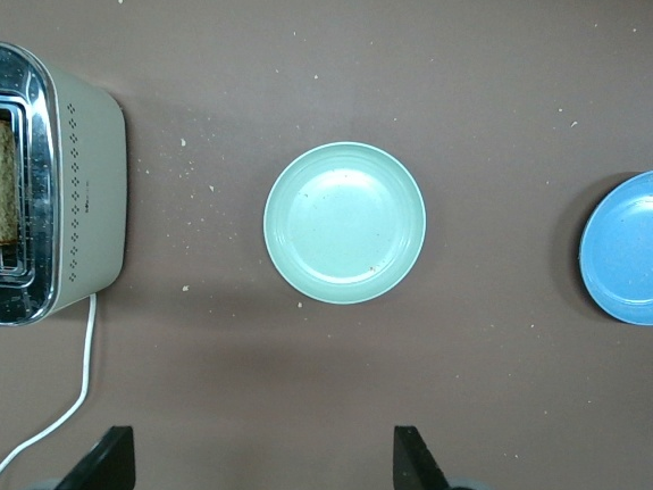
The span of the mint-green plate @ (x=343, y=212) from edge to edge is 20.0 centimetres.
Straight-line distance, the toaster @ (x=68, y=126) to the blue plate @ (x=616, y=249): 64.2 centimetres.
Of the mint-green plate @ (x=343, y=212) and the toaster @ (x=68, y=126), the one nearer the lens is the toaster.
